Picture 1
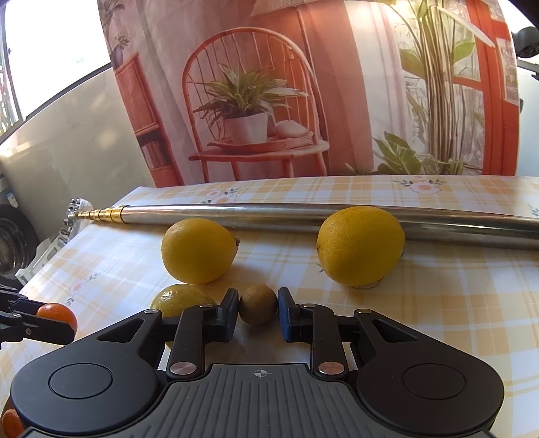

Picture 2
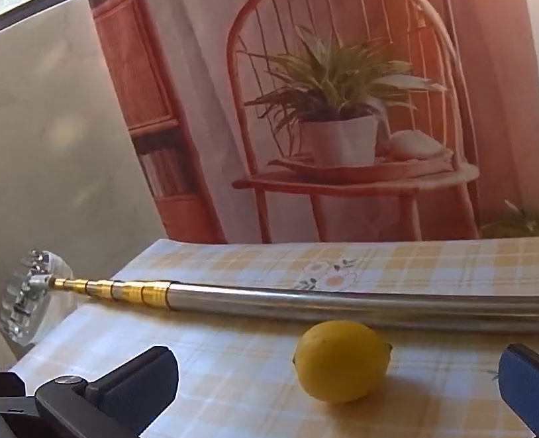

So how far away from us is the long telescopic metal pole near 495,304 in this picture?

31.4 cm

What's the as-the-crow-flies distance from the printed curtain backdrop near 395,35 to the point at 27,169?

105.1 cm

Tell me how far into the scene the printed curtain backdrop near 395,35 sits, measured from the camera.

66.9 cm

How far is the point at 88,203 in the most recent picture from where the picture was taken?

132.0 cm

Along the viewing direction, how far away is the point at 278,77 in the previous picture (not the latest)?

52.3 cm

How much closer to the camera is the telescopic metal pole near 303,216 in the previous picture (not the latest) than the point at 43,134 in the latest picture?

102.6 cm

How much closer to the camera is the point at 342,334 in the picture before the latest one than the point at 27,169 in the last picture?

117.4 cm

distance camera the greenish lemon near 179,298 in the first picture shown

14.1 cm

